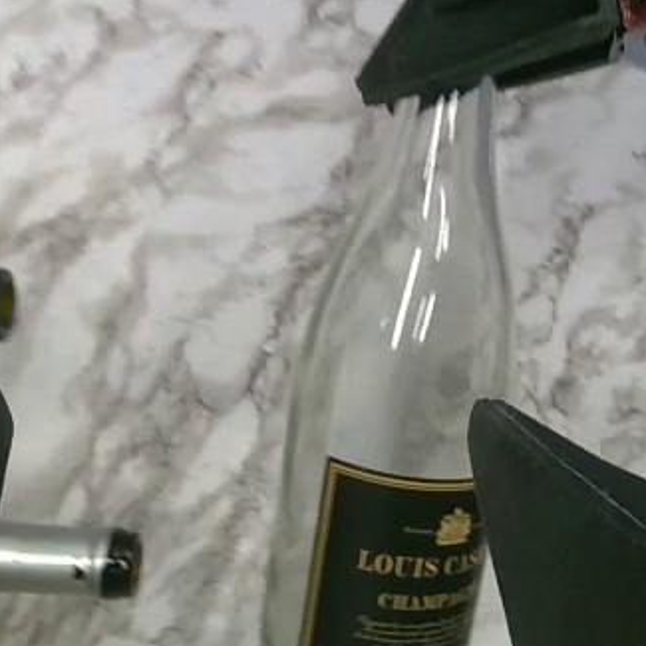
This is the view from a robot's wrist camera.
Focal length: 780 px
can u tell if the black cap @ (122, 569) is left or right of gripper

Left.

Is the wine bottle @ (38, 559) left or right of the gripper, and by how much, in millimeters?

Left 87 mm.

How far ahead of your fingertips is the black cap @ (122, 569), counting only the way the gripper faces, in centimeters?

4 cm.

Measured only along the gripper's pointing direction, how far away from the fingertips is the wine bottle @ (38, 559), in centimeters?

4 cm.

